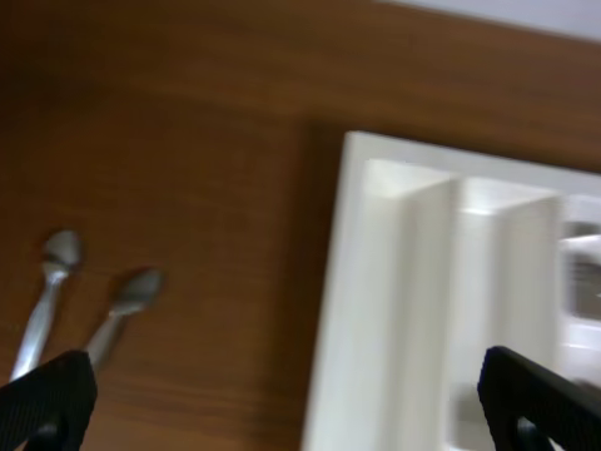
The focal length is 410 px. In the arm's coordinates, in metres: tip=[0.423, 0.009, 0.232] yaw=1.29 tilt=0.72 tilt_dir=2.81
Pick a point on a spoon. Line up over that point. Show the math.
Spoon: pixel (61, 246)
Going straight down, the gripper lands at: (273, 344)
Gap right in the picture ≈ -0.177 m
Gap up in the picture ≈ 0.075 m
Picture right, in the arm's axes = (cos(yaw), sin(yaw)) = (cos(1.29), sin(1.29)) = (0.277, 0.961)
Picture up, in the arm's axes = (-sin(yaw), cos(yaw)) = (-0.961, 0.277)
Move = gap right × picture right + gap up × picture up = -0.177 × (0.277, 0.961) + 0.075 × (-0.961, 0.277) = (-0.121, -0.149) m
Goal = tip + move = (0.423, 0.009) + (-0.121, -0.149) = (0.302, -0.140) m
Distance to move = √((-0.121)² + (-0.149)²) = 0.192 m
Lined up to begin with (within 0.02 m)? 0.192 ≥ 0.02, so no
